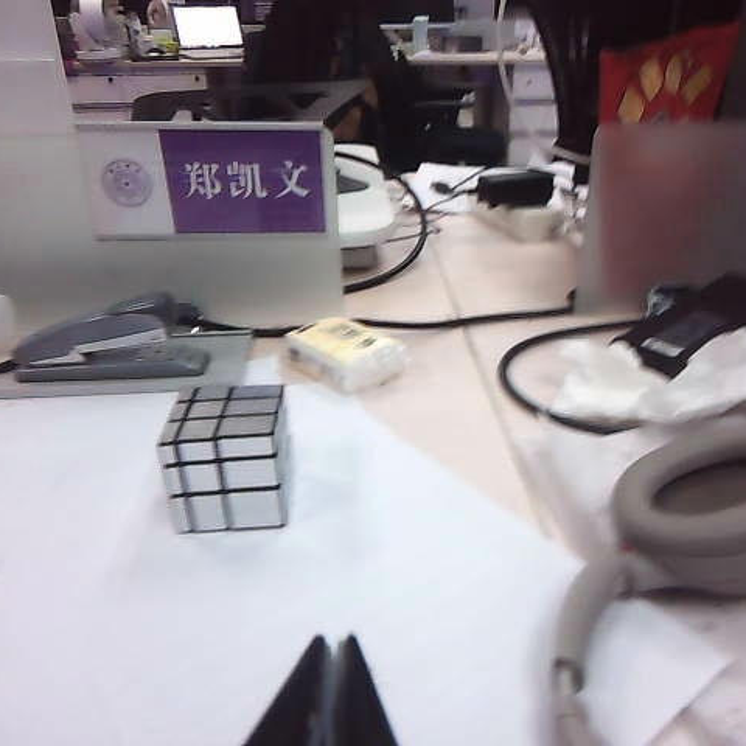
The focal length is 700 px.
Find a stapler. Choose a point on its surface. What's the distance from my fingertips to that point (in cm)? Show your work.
Where the fingertips would meet: at (333, 646), depth ≈ 9.6 cm
Stapler: at (122, 341), depth ≈ 51.4 cm
Forward = object depth − fingertip depth = 51.4 − 9.6 = 41.8 cm
Right of the fingertips ≈ -19.2 cm
Down from the fingertips ≈ -5.9 cm
Distance = √(forward² + right² + down²) = √(41.8² + (-19.2)² + (-5.9)²) = 46.4 cm
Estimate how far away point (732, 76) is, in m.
0.642
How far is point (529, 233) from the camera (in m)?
0.828
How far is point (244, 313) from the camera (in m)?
0.599
